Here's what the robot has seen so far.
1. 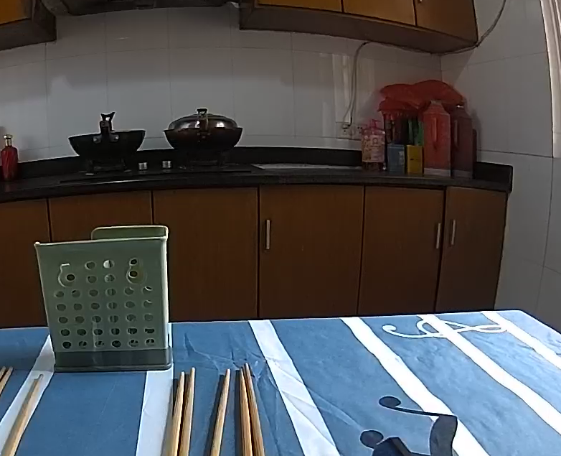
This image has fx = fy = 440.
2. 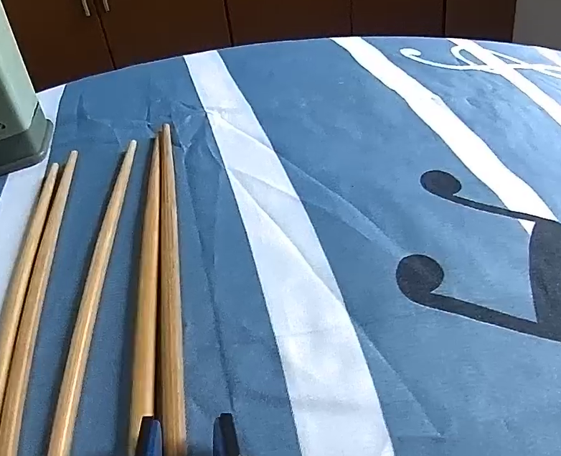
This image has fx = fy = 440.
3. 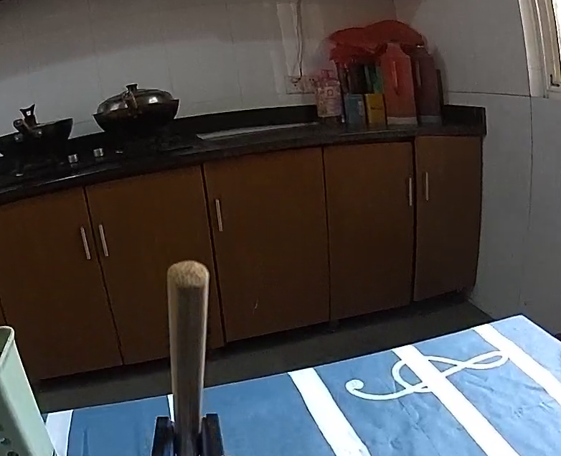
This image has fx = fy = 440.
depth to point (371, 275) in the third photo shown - 171.0 centimeters
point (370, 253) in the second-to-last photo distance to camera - 18.2 centimeters
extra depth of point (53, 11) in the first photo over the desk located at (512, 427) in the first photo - 136.7 centimeters
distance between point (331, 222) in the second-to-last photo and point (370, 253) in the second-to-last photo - 2.4 centimeters
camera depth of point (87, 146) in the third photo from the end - 162.0 centimeters
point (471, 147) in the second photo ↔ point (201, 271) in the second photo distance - 17.8 centimeters
